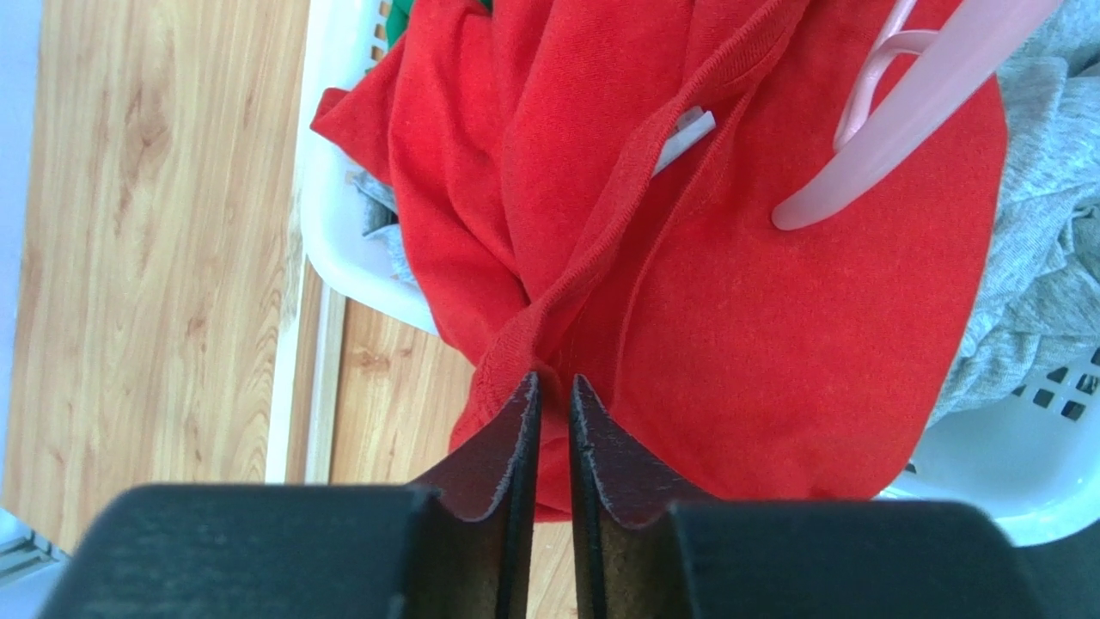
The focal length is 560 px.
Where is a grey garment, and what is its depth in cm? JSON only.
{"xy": [1033, 329], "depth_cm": 19.1}
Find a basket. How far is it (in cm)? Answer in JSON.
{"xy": [1006, 458], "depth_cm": 20.5}
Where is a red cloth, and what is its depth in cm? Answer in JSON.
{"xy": [758, 338], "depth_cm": 17.1}
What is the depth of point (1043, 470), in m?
0.194
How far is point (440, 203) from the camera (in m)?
0.237
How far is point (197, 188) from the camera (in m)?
0.447
